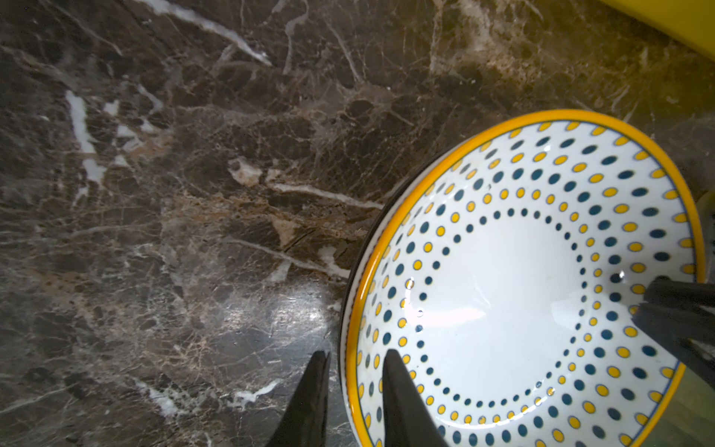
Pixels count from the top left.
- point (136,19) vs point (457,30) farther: point (457,30)
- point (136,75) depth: 12.0 centimeters
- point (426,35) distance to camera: 15.1 centimeters
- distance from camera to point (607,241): 15.2 centimeters
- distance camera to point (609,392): 15.2 centimeters
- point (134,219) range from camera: 12.7 centimeters
